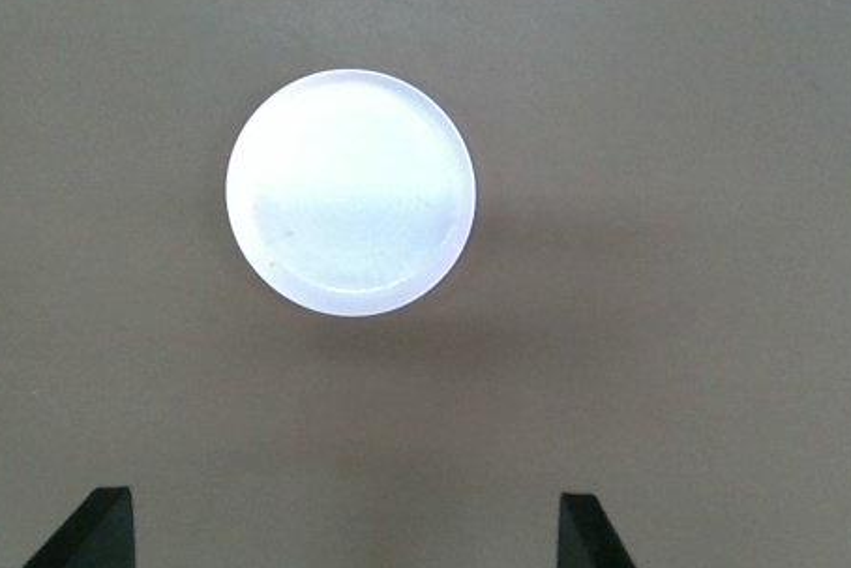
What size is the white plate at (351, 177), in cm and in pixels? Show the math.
Physical span ≈ 18.5 cm
Opposite edges: (227, 193), (475, 193)
Span in pixels = 475 - 227 = 248 px
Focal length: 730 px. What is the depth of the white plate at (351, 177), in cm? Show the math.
Depth = focal length * physical span / span in pixels = 730 * 18.5 / 248 = 54.5 cm
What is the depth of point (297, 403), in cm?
59.3
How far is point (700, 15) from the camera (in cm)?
51.8
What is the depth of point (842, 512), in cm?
60.1
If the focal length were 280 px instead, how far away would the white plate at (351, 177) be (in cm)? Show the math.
Depth = focal length * physical span / span in pixels = 280 * 18.5 / 248 = 20.9 cm
